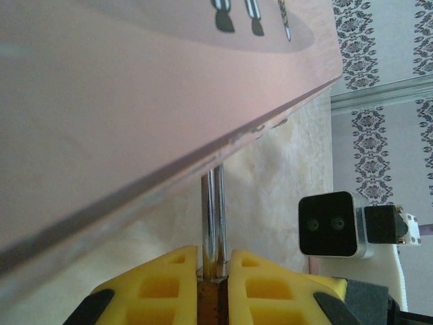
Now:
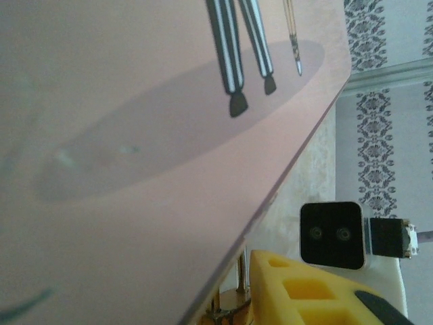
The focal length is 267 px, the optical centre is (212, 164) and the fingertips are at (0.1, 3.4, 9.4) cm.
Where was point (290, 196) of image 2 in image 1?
[288, 203]
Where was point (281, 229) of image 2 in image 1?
[278, 235]
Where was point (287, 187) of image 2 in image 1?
[283, 193]
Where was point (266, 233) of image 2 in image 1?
[263, 235]
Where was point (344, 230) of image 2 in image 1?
[338, 219]
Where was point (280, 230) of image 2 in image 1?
[278, 235]
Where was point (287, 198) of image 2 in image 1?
[284, 205]
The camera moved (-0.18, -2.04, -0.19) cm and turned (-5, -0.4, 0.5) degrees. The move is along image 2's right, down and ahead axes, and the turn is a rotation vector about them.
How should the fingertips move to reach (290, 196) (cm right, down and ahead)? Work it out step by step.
In image 1: (288, 203)
Lens distortion: small
With the camera's turn undone = (288, 203) rotated by (5, 0.4, -0.5) degrees = (290, 179)
Parallax in y = 179 - 196 = -17 px
Pixels from centre = 179 - 164 = 15 px
Depth = (focal length × move down - pixels from centre × move ahead) / parallax = (267 × (-2.04) - 15 × (-0.19)) / (-17) = (-544.68 - (-2.85)) / (-17) = -541.83 / (-17) = 31.9 cm
Right of the camera = (x - centre x) × depth / focal length = (290 - 212) × 31.9 / 267 = 9.3 cm
Down from the camera = (y - centre y) × depth / focal length = (196 - 164) × 31.9 / 267 = 3.8 cm
Offset = (right, down, depth) - fingertips = (9.3, 3.8, 31.9) - (0.1, 3.4, 9.4) = (9.2, 0.4, 22.5) cm
Between the fingers? no
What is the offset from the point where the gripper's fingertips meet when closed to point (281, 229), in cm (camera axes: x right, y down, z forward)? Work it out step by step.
In image 1: (278, 235)
Lens distortion: small
With the camera's turn undone = (278, 235) rotated by (5, 0.4, -0.5) degrees = (279, 210)
Parallax in y = 210 - 229 = -19 px
Pixels from centre = 210 - 164 = 46 px
Depth = (focal length × move down - pixels from centre × move ahead) / parallax = (267 × (-2.04) - 46 × (-0.19)) / (-19) = (-544.68 - (-8.74)) / (-19) = -535.94 / (-19) = 28.2 cm
Right of the camera = (x - centre x) × depth / focal length = (281 - 212) × 28.2 / 267 = 7.3 cm
Down from the camera = (y - centre y) × depth / focal length = (229 - 164) × 28.2 / 267 = 6.9 cm
Offset = (right, down, depth) - fingertips = (7.3, 6.9, 28.2) - (0.1, 3.4, 9.4) = (7.2, 3.5, 18.8) cm
Between the fingers? no
